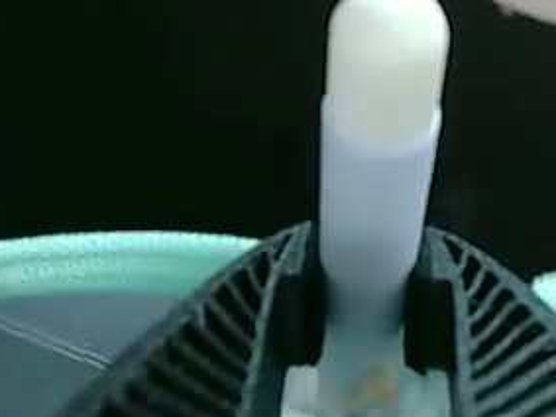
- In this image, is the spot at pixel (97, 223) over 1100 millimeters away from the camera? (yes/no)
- no
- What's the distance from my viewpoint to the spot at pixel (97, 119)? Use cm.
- 48.8 centimeters
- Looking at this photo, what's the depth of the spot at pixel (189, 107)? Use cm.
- 48.1 centimeters
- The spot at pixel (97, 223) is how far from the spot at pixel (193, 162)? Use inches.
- 2.1 inches
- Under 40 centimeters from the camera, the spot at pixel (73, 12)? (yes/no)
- no
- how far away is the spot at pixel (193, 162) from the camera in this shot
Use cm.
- 45.5 centimeters
